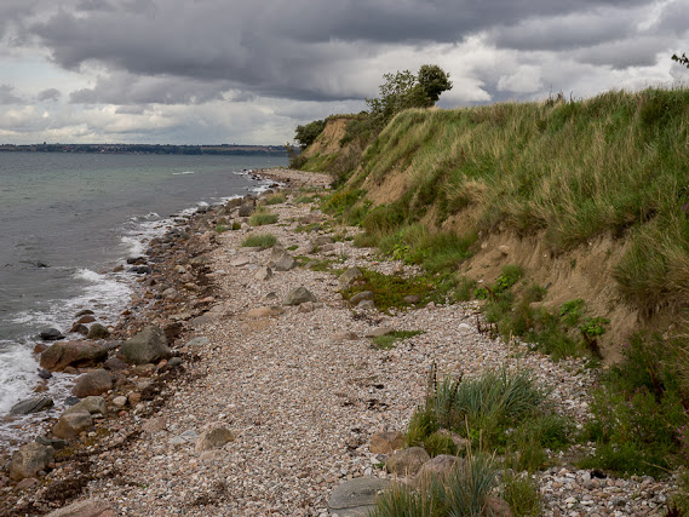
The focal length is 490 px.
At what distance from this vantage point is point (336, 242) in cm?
2206

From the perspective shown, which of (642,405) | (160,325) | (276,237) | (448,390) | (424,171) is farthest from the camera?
(276,237)

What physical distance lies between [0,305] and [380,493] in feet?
59.7

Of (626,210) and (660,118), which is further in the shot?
(660,118)

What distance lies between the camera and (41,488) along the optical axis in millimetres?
7762

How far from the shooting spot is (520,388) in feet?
24.7

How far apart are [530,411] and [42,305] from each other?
18.0 meters

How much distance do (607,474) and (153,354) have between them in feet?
34.4

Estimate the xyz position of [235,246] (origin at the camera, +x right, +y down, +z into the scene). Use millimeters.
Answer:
(-5747, -638, 25456)

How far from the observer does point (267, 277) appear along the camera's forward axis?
60.5 feet

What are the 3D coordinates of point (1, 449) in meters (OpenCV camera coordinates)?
(-6.56, 3.66, 9.12)

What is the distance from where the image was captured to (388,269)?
16774mm

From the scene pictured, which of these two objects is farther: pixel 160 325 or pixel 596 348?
pixel 160 325

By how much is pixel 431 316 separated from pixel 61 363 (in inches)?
388

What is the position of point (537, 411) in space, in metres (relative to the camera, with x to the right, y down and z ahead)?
(2.81, 2.23, 7.22)

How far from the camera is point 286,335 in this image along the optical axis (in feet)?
41.6

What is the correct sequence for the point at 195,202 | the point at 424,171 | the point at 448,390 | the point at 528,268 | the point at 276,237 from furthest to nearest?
the point at 195,202 → the point at 276,237 → the point at 424,171 → the point at 528,268 → the point at 448,390

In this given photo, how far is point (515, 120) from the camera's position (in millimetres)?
18682

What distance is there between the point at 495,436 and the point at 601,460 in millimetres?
1360

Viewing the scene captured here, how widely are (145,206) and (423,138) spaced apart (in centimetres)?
3601

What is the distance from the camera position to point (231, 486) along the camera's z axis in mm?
6754

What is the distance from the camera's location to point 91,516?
632 cm

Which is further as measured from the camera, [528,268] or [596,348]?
[528,268]
